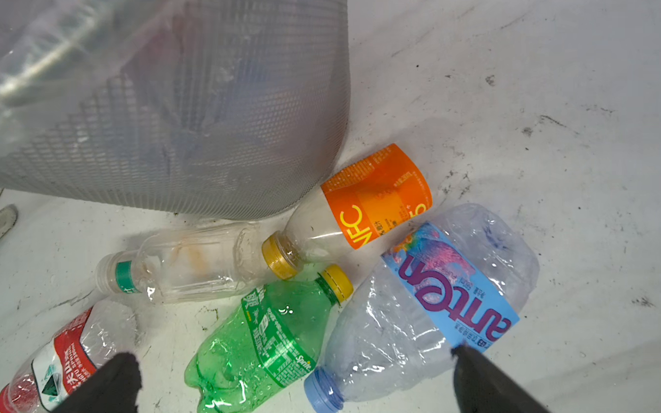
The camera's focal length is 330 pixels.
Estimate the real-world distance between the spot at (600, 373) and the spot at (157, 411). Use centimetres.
37.8 cm
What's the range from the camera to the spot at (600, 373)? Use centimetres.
28.5 cm
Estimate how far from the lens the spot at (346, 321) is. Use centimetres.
28.4 cm
